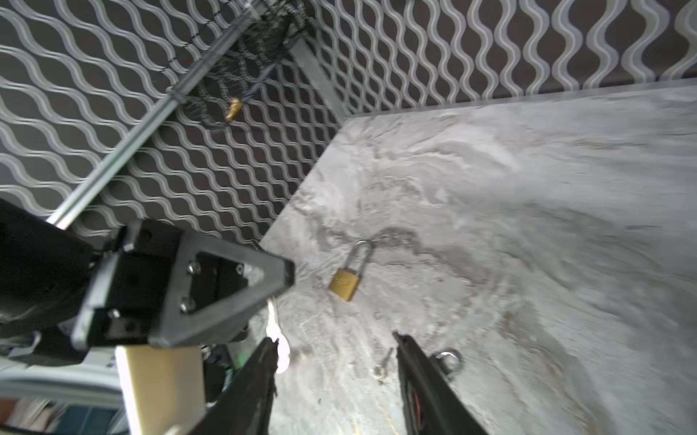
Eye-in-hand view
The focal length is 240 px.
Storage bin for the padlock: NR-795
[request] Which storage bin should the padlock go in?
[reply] Bin NR-795
[request] Which one is closer to the lens, the surface at (375, 273) or the surface at (618, 210), in this image? Tell me briefly.
[reply] The surface at (618, 210) is in front.
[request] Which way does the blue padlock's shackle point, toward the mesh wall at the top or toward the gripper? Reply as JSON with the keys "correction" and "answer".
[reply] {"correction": "The padlock on the table is brass-coloured, not blue.", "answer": "toward the mesh wall at the top"}
[request] Depth estimate for the brass padlock at pixel (345, 282), please. Use cm. Tell me briefly.
[reply] Depth: 45.7 centimetres.
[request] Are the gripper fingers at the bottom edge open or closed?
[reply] Open, with a gap between them
[request] How far from the camera would you say the surface at (589, 289) is (cm)? Tell me briefly.
[reply] About 27.1 centimetres.
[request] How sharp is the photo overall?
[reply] The photo is somewhat soft, with blurry areas in the background and toward the edges.
[request] Would the surface at (234, 253) be farther from the viewpoint than the surface at (496, 265)? (yes/no)
[reply] No.
